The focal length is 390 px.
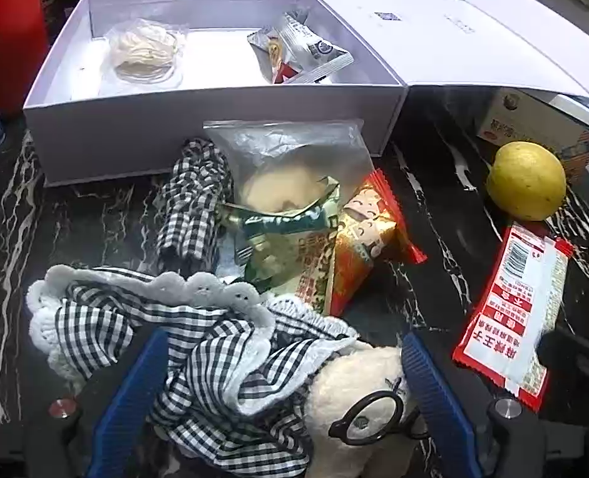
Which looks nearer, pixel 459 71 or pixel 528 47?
pixel 459 71

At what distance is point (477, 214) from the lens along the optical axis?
0.247 metres

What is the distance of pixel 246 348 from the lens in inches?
4.78

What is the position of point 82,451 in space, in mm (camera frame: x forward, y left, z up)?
(60, 42, -44)

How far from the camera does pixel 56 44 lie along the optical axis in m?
0.197

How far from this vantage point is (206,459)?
119 mm

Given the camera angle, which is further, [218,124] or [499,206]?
[499,206]

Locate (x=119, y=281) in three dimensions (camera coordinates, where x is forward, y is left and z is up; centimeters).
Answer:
(12.1, 5.9, -1.5)

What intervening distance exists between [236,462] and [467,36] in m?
0.357

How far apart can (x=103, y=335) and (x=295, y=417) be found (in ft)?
0.230

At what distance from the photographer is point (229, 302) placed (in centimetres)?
12.7

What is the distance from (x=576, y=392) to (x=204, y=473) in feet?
0.684

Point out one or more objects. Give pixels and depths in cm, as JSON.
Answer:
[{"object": "black-and-white gingham dress", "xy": [189, 342], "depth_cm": 12.6}, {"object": "plush toy", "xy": [358, 423], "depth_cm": 10.6}, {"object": "open white box", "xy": [219, 73], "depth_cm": 29.4}]

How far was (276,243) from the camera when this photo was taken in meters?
0.150

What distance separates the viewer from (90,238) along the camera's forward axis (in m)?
0.184

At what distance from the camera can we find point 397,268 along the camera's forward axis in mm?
206

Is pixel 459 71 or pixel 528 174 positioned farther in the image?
pixel 459 71

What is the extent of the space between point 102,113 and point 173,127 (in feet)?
0.132
